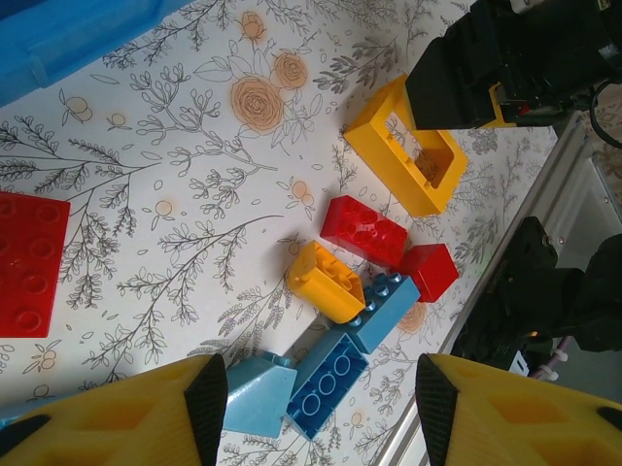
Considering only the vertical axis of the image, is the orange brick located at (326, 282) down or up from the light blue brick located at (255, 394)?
up
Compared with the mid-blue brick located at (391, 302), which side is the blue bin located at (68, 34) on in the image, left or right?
left
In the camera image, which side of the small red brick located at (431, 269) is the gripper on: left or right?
left
